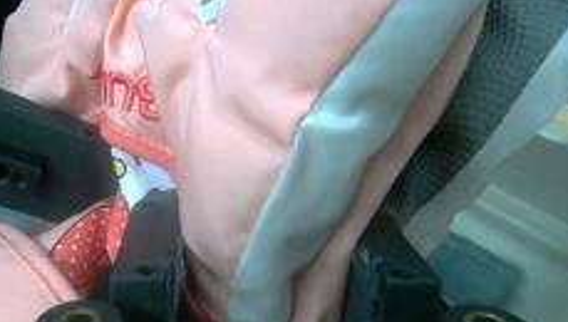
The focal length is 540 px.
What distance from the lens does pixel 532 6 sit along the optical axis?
4.14 inches

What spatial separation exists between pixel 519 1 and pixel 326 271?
0.060 metres

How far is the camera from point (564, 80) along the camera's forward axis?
0.346 ft

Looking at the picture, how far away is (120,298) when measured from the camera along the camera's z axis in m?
0.071

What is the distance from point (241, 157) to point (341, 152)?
13 millimetres

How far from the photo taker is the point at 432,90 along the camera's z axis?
0.280 feet

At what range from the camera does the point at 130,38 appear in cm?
9.5

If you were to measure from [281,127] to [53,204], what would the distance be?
1.98 inches

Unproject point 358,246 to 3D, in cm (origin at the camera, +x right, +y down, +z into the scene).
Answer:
(1.1, 1.3, 8.5)

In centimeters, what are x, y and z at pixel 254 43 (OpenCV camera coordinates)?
(-0.4, -1.6, 7.5)

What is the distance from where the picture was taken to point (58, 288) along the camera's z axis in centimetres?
8.9

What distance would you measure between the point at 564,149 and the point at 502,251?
0.191 ft

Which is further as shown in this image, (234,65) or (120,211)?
(120,211)

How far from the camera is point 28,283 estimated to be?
0.089m

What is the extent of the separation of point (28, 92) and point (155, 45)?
0.054 m

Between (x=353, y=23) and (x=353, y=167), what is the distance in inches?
0.75

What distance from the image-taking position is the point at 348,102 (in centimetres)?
7.1

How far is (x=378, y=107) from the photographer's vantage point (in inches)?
2.87

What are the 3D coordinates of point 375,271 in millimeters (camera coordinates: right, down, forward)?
(13, 16, 79)

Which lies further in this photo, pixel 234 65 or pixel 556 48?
pixel 556 48

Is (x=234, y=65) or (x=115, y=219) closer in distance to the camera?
(x=234, y=65)
